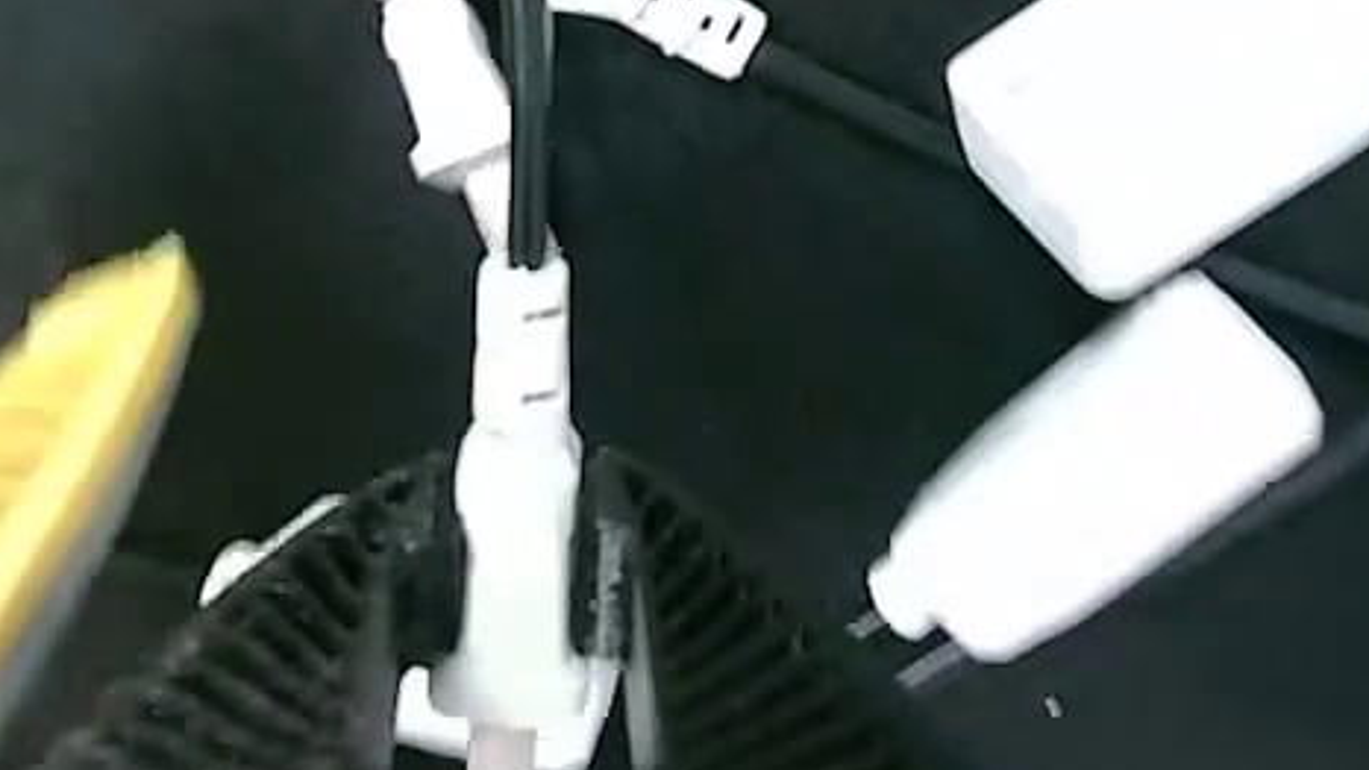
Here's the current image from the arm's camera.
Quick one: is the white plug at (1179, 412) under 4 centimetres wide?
Yes
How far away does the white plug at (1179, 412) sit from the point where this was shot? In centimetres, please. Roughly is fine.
That's 15 centimetres.
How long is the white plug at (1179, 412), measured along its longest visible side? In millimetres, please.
It's 58 millimetres long.
